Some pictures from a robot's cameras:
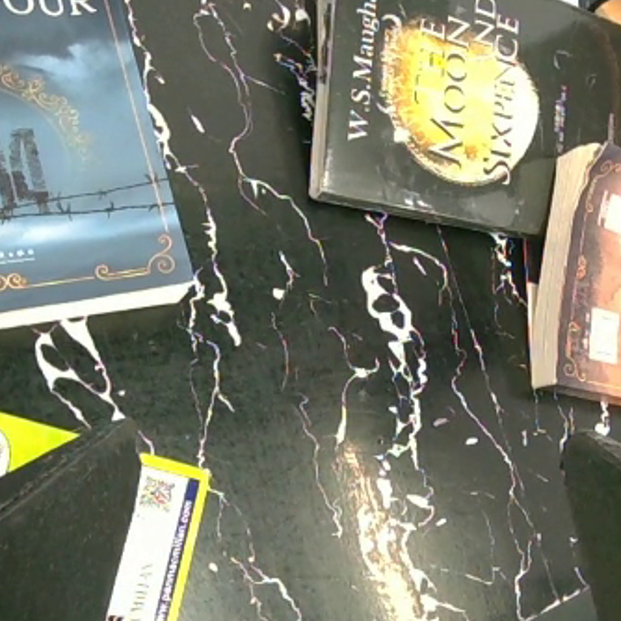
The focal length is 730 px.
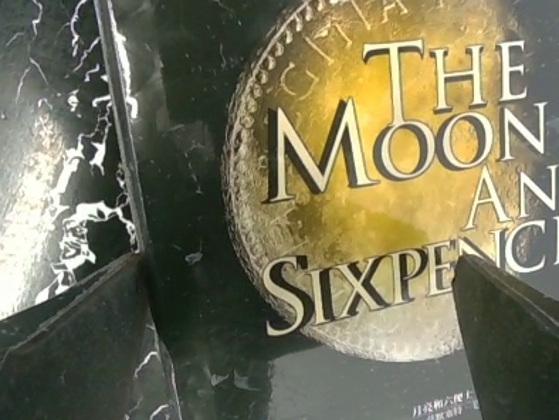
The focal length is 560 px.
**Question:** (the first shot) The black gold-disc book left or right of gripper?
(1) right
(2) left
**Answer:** (1)

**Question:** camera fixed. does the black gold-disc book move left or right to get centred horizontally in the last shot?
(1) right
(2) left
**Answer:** (2)

